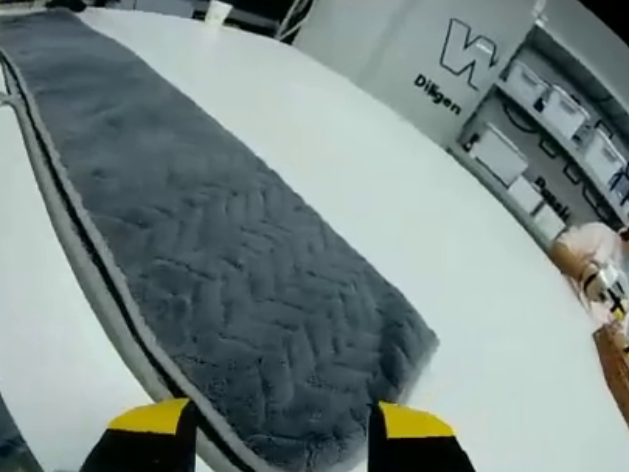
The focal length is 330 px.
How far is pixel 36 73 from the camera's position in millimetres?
214

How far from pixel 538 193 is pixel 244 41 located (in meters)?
2.04

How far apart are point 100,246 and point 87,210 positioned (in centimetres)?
2.8

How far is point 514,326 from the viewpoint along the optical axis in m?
0.35

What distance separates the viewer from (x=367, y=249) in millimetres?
281

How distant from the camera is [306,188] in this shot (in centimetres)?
30.4

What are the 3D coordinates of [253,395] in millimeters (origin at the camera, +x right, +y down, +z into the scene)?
(-25, 68, 127)

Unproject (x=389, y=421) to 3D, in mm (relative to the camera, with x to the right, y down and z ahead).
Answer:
(25, 57, 89)

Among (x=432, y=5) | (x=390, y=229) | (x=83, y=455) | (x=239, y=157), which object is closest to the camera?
(x=83, y=455)

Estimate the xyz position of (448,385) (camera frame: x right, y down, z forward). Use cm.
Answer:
(10.0, 10.6, 20.7)

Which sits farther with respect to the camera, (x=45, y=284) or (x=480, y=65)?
(x=480, y=65)

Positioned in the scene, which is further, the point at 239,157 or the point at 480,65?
the point at 480,65

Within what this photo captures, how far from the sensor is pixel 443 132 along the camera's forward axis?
254.1 cm

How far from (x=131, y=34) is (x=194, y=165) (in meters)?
0.46

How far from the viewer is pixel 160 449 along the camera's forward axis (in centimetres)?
6.4

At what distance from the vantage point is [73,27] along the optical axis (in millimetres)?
337

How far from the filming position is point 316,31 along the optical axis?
261.1cm

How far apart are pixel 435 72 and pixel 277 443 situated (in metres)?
2.92

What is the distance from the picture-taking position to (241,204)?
22.2 centimetres

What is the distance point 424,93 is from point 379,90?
1.316ft

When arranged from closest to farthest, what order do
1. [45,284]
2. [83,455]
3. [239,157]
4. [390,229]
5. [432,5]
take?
1. [83,455]
2. [45,284]
3. [239,157]
4. [390,229]
5. [432,5]

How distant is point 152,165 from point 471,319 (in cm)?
31.4
